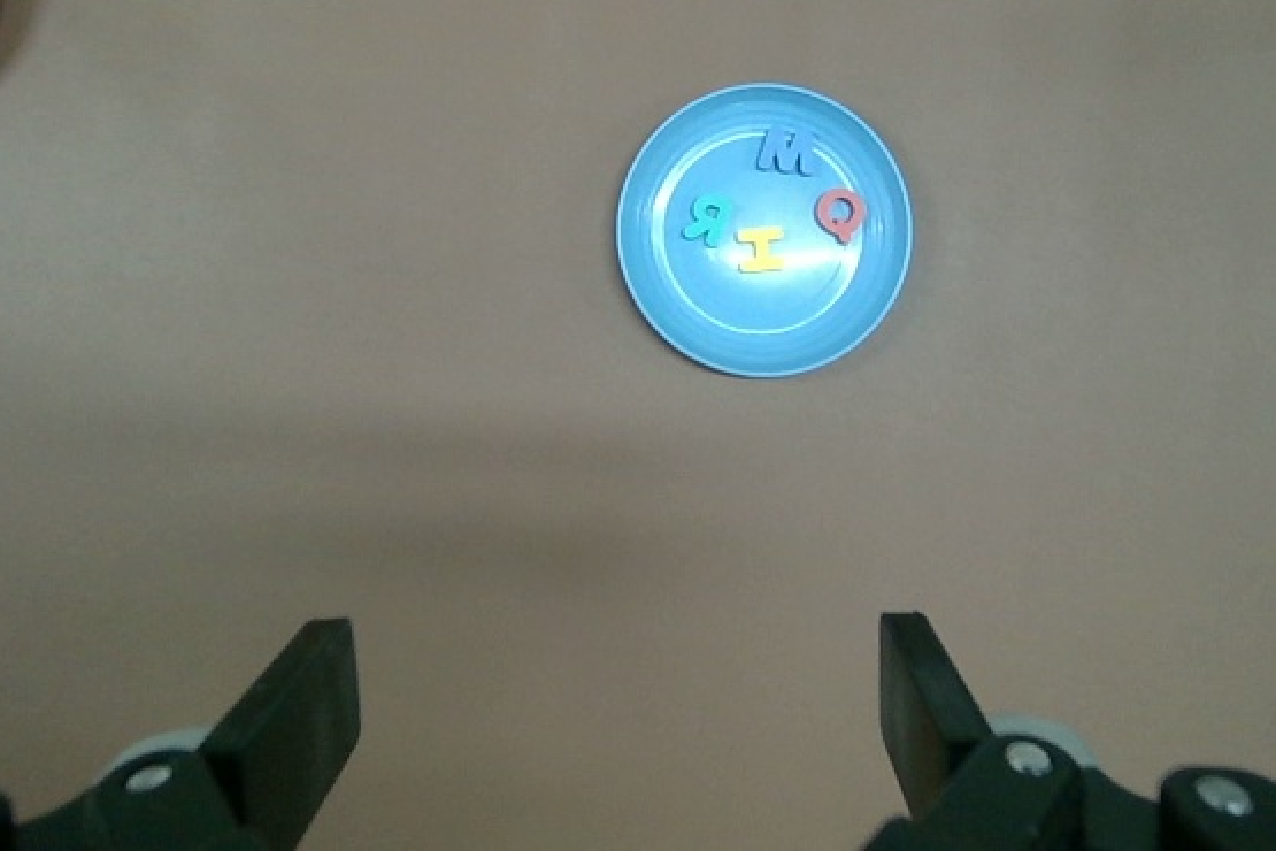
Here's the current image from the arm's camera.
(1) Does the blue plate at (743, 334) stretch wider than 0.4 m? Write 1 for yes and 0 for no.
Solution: 0
